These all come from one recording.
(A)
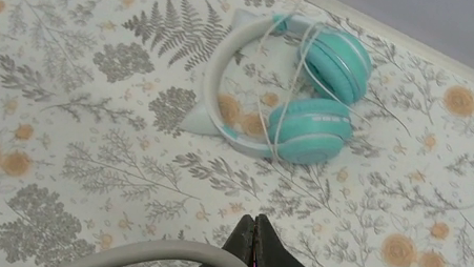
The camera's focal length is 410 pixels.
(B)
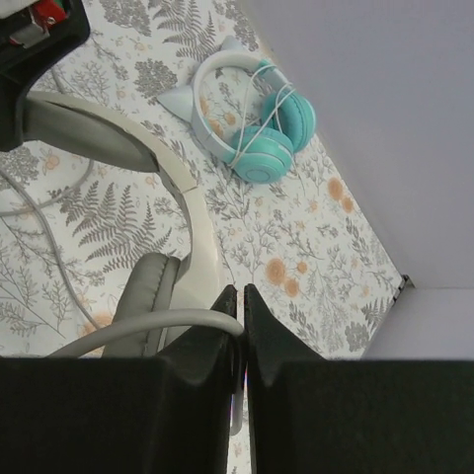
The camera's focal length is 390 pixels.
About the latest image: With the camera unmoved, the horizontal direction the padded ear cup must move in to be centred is right.
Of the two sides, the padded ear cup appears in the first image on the right.
